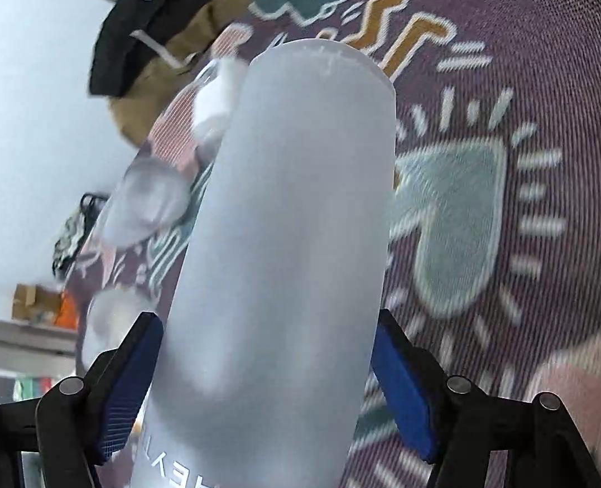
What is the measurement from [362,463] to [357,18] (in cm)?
36.5

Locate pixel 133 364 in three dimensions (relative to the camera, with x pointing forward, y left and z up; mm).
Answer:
(88, 48, -36)

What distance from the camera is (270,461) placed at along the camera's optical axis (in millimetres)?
89

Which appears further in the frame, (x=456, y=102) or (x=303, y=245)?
(x=456, y=102)

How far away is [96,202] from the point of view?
173.1 centimetres

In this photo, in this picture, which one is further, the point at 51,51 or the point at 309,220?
the point at 51,51

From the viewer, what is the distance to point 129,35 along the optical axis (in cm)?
49.4

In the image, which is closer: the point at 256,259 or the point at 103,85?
the point at 256,259

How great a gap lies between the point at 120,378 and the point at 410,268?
17.1cm

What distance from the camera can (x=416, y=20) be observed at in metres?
0.232

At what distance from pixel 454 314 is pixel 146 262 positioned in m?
0.380

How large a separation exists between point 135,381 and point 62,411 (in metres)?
0.030

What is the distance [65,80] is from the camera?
47.84 inches

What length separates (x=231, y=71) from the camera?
0.295m

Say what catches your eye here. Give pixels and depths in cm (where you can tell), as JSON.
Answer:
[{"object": "tall frosted plastic cup", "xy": [285, 267], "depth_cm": 10.1}, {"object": "patterned blanket", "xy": [564, 134]}]

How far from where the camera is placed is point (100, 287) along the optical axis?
1.669ft

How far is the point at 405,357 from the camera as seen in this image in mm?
92

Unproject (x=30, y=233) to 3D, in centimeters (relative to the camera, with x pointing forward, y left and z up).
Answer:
(172.1, 173.0, 4.7)
